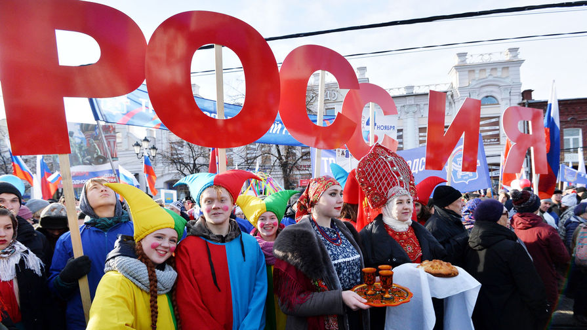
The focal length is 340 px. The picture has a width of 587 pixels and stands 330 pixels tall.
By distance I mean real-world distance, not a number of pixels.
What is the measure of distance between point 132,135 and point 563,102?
30.6 m

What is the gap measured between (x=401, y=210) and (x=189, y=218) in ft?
13.5

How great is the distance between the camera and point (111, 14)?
248 centimetres

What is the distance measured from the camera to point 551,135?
21.3ft

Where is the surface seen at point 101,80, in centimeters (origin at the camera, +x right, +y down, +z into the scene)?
(-137, -61, 245)

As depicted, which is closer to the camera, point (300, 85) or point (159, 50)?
point (159, 50)

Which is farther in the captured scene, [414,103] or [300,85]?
[414,103]

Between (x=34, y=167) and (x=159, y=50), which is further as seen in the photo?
(x=34, y=167)

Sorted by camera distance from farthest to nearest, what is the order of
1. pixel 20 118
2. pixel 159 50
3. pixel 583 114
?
1. pixel 583 114
2. pixel 159 50
3. pixel 20 118

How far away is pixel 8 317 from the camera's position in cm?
213

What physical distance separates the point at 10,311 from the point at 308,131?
9.09 feet

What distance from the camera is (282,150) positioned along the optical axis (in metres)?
22.3

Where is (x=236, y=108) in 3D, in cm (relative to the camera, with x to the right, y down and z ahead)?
(-105, -104, 626)

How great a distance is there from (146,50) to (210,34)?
538 millimetres

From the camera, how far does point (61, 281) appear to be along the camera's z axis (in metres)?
2.33

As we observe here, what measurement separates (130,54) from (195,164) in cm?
1912

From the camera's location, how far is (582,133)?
22641 mm

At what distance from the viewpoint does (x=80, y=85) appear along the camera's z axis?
2.37 meters

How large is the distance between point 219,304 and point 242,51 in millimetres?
2072

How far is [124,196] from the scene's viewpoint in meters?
2.08

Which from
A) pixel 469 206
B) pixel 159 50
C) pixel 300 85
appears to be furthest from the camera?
pixel 469 206

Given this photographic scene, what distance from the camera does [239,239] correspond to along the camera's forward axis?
246cm

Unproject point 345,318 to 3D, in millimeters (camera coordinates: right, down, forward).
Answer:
(351, 1040, 2312)
